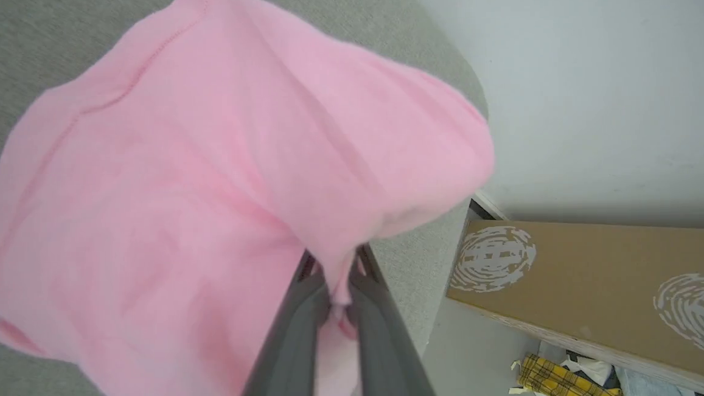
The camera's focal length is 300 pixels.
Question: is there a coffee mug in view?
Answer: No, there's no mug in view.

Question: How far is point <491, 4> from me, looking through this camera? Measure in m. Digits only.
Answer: 0.358

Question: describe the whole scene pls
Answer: Pink fabric held between two dark gripper fingers fills much of the left and center, above a grey speckled surface with a rounded edge. Off to the right there's a pale wall or panel and a brown box with white oval patterns on its side. Near the bottom right, a yellow and black checked cloth lies with some white and dark items.

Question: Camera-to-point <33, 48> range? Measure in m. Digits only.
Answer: 0.140

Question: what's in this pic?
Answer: A dark gripper is pinching a piece of pink cloth over a grey surface, with a brown box in the background.

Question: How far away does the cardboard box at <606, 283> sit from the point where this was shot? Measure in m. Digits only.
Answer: 0.493

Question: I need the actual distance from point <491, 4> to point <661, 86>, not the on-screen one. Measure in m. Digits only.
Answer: 0.229

